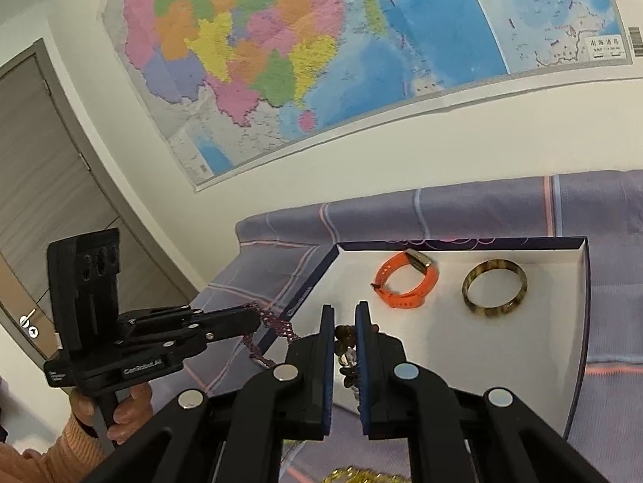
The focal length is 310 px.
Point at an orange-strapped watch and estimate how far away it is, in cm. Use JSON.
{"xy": [411, 299], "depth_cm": 27.9}
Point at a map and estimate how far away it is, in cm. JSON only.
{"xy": [261, 23], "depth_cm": 32.3}
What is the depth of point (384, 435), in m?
0.064
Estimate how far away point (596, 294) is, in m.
0.184
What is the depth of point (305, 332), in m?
0.334
